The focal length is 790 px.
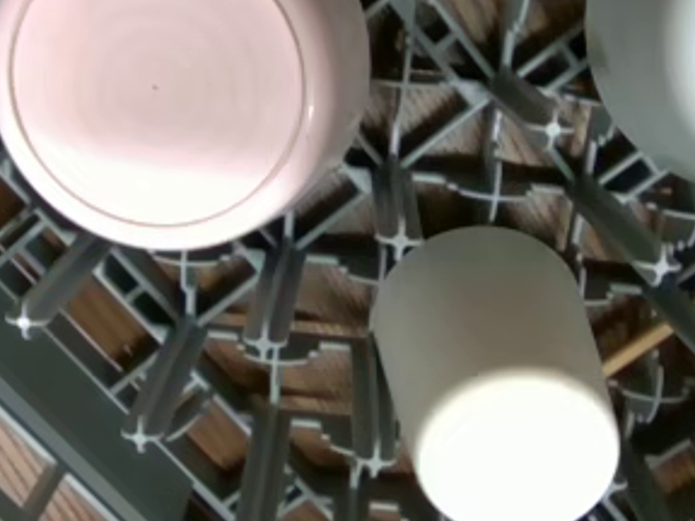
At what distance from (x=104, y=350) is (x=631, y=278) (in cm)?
21.8

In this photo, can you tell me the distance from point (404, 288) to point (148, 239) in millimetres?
93

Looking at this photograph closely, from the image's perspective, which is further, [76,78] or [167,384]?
[167,384]

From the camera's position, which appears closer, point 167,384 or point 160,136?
point 160,136

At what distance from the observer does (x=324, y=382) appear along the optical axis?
338 mm

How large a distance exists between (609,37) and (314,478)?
8.64 inches

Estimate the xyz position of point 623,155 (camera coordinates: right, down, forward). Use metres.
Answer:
(0.103, -0.040, 0.293)

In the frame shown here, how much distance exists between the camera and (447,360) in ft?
0.738

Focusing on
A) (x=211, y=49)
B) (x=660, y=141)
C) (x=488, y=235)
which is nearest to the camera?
(x=211, y=49)

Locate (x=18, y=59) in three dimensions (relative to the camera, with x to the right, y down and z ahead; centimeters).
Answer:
(-8.8, -5.4, 20.3)

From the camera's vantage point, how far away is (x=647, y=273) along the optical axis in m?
0.263

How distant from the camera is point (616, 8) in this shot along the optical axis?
0.228 m

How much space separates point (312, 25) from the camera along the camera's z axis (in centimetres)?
20.2

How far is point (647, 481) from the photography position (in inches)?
12.66

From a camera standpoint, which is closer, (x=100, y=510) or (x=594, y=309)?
(x=100, y=510)

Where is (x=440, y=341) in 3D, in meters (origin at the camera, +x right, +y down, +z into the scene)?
(0.027, 0.023, 0.234)

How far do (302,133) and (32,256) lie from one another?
6.10 inches

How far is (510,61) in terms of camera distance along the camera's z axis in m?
0.279

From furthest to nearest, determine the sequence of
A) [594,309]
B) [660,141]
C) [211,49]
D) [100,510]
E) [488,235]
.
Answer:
[594,309] > [100,510] > [488,235] > [660,141] > [211,49]

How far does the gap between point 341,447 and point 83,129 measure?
0.183 metres

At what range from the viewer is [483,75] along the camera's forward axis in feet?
0.931

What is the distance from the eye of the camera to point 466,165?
11.78 inches

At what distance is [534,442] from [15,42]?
0.176m
